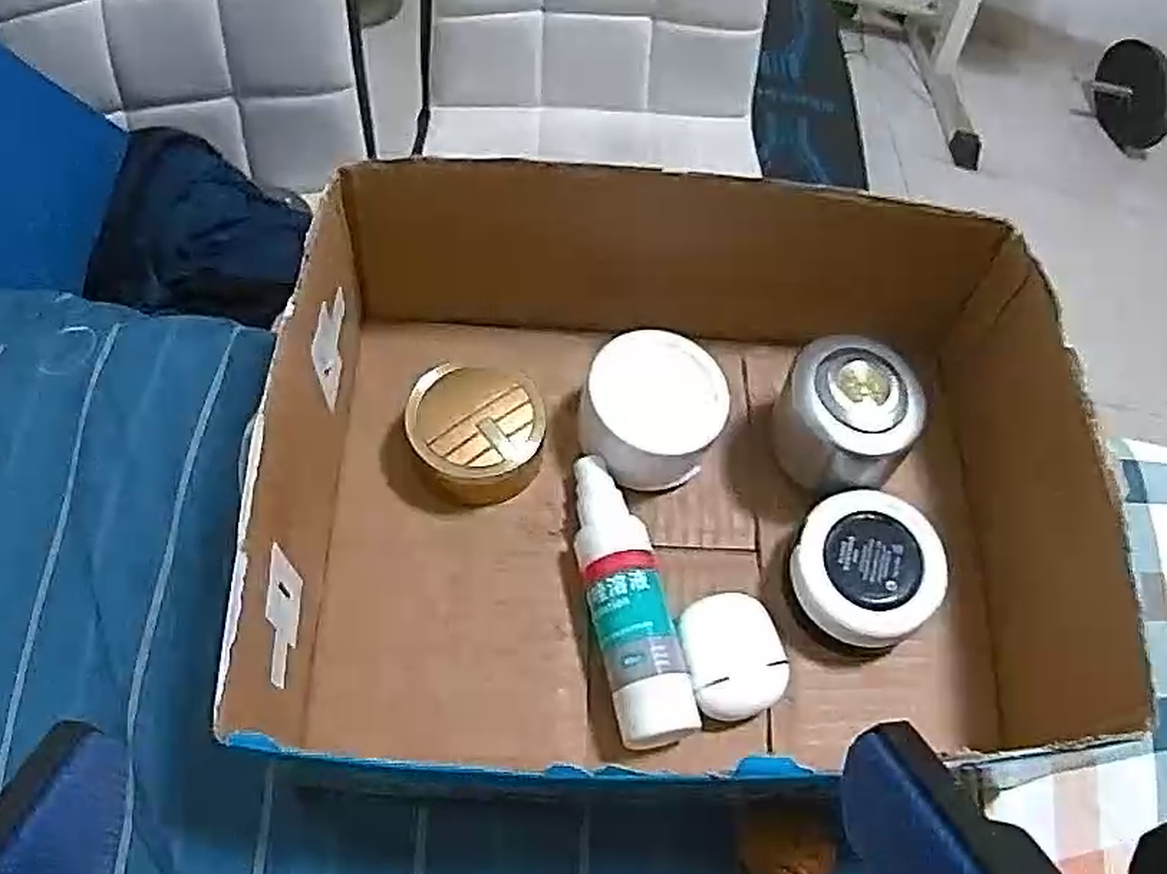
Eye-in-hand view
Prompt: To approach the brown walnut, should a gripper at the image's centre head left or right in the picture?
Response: right

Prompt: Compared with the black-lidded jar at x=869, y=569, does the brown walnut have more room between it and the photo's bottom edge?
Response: no

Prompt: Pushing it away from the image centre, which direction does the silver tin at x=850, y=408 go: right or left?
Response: right

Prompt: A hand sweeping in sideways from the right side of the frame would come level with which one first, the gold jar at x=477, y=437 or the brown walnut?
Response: the brown walnut

